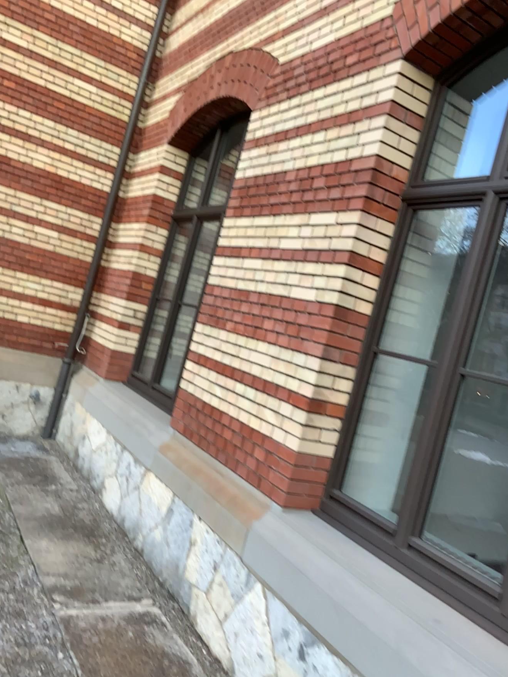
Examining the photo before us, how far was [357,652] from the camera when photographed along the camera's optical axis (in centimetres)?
235

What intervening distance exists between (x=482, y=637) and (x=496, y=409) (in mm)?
2852

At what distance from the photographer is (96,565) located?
3862 mm

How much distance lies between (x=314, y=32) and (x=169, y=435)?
290 centimetres

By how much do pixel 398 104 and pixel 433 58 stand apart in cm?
28

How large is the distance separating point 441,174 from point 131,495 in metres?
3.05

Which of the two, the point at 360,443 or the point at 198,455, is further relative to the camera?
the point at 198,455

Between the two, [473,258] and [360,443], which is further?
[360,443]

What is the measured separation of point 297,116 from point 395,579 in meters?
2.73

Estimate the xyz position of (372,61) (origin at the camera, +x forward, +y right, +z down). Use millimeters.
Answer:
(3288, 639, -1498)

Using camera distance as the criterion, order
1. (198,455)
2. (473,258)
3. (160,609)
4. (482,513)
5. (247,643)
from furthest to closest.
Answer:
(482,513)
(198,455)
(160,609)
(247,643)
(473,258)

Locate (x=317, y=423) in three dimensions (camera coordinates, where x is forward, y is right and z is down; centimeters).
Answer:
(314, 32, 43)

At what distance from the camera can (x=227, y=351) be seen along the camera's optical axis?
391cm

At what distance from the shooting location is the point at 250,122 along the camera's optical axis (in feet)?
14.5

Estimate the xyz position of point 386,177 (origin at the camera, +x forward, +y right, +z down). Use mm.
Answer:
(3117, 676, -822)

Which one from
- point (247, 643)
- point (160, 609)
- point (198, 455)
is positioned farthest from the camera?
point (198, 455)

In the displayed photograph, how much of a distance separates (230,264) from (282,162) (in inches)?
29.5

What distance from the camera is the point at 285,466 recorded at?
3.20 metres

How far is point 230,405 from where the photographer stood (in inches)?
148

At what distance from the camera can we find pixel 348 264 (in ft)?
10.3

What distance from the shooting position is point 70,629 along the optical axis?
10.1ft

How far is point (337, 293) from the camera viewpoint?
10.4 ft

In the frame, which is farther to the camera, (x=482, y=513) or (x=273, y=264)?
(x=482, y=513)
